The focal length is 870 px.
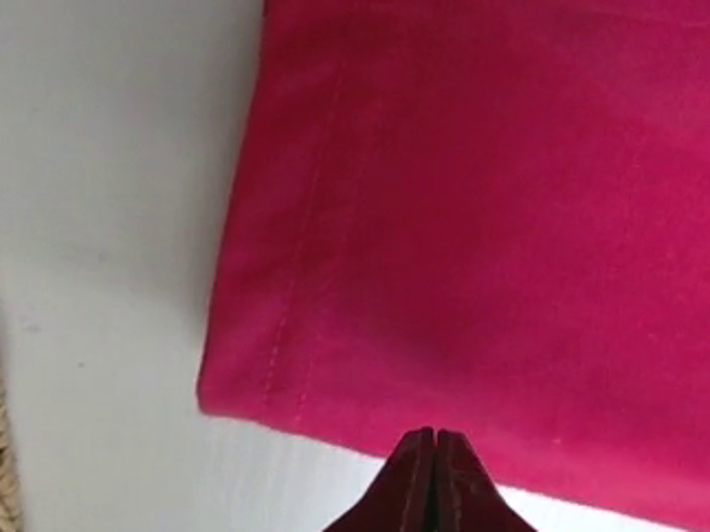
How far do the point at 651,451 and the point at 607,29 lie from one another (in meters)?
0.09

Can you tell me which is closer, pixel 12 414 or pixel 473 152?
pixel 473 152

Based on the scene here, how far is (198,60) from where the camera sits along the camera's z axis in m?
0.15

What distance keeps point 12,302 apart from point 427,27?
0.11 m

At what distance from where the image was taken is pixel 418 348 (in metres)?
0.16

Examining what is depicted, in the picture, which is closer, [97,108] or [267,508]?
[97,108]

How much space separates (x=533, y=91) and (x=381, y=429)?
0.238ft

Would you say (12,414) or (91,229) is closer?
(91,229)

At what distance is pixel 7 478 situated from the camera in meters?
0.21

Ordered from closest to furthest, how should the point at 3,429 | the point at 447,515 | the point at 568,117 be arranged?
the point at 447,515, the point at 568,117, the point at 3,429

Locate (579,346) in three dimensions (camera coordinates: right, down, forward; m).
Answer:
(0.040, 0.015, 0.153)

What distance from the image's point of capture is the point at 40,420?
212 millimetres

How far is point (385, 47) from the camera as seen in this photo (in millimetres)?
135

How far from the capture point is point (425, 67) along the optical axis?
0.444ft

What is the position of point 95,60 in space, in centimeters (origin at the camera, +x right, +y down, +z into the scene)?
(-4.5, -3.5, 15.4)

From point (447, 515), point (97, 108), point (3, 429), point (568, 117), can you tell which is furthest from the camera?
point (3, 429)

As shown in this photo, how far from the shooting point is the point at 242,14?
14.5 cm

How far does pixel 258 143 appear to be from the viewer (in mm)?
146

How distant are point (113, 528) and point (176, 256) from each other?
99 millimetres

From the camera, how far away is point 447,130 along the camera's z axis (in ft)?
0.46

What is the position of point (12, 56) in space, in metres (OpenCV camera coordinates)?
(-0.060, -0.036, 0.157)

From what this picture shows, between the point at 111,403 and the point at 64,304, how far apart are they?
29 mm
